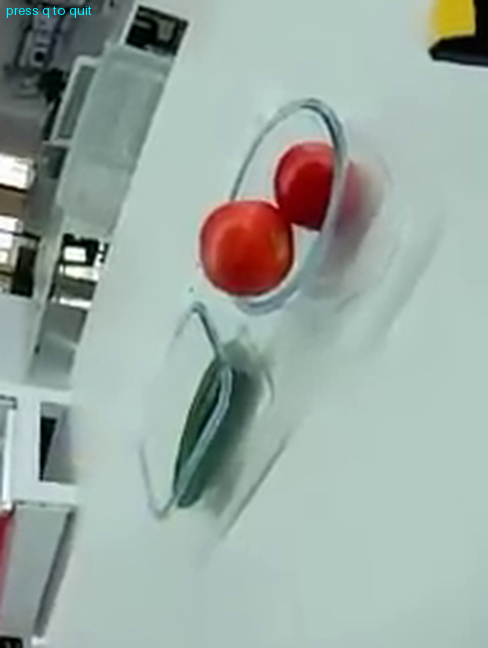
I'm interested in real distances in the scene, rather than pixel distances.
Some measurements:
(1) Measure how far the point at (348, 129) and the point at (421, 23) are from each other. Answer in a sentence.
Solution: The point at (421, 23) lies at a distance from the point at (348, 129) of about 117 mm.
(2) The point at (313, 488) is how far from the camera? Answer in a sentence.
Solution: The range from the camera to the point at (313, 488) is 385 mm.
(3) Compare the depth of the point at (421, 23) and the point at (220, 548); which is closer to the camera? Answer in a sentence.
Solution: Between the point at (421, 23) and the point at (220, 548), the one more in the foreground is the point at (421, 23).
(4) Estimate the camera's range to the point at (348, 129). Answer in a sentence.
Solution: The distance between the lens and the point at (348, 129) is 437 mm.
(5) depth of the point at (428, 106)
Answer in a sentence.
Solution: Seen from the camera, the point at (428, 106) lies at a depth of 347 mm.
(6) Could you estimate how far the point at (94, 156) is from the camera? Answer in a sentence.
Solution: Along the camera's viewing axis, the point at (94, 156) is 1259 mm out.
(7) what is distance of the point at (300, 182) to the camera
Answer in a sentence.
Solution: In camera coordinates, the point at (300, 182) has a depth of 387 mm.
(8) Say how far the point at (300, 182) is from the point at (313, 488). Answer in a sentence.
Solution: Measured in 3D, the distance from the point at (300, 182) to the point at (313, 488) is 230 mm.
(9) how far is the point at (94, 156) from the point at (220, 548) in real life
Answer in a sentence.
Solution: The straight-line distance between the point at (220, 548) and the point at (94, 156) is 1067 mm.
